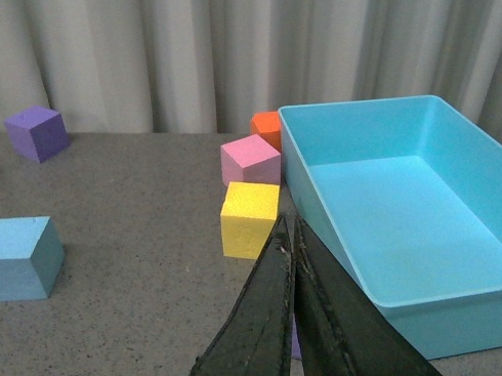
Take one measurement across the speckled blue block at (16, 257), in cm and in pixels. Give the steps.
True size ≈ 8.2 cm
Edge pixels: (15, 218), (18, 300)
Size in the image = √((18 - 15)² + (300 - 218)²) = 82 px
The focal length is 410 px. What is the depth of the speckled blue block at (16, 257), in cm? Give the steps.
Distance from the camera = focal length · true size / size in the image = 410 · 8.2 / 82 = 41.0 cm
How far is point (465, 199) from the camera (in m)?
0.529
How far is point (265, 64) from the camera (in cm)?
65.5
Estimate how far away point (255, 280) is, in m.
0.076
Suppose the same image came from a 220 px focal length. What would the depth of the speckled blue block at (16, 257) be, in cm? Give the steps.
Distance from the camera = focal length · true size / size in the image = 220 · 8.2 / 82 = 22.0 cm
